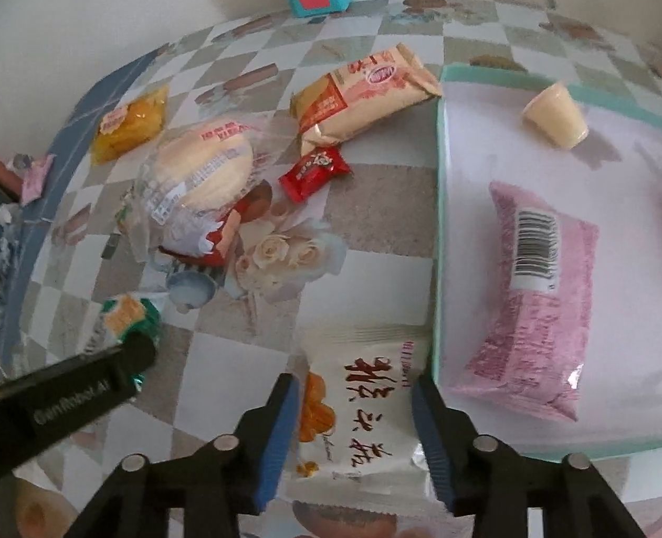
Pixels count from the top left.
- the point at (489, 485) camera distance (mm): 55
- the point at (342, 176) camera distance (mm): 199
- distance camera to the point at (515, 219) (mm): 124
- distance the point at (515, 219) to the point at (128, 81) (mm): 596
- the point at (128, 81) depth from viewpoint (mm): 404
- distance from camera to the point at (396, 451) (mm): 105
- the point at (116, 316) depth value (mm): 157
